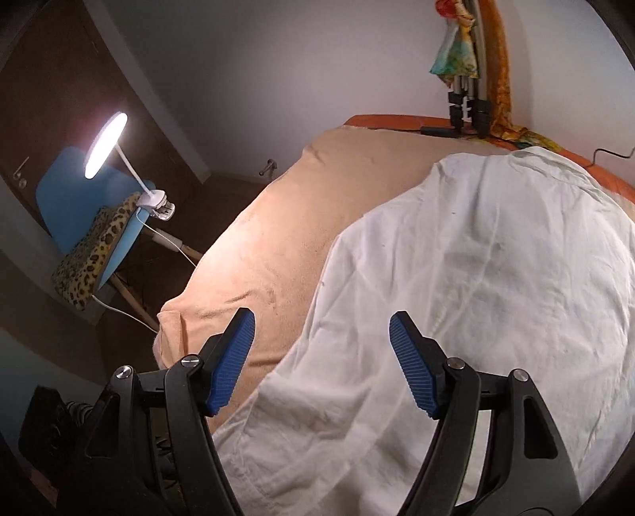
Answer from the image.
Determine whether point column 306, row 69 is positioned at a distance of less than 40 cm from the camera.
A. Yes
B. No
B.
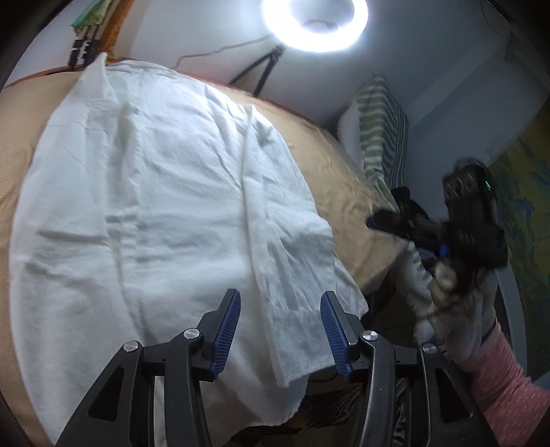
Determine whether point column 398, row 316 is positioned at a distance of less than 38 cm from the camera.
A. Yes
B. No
B.
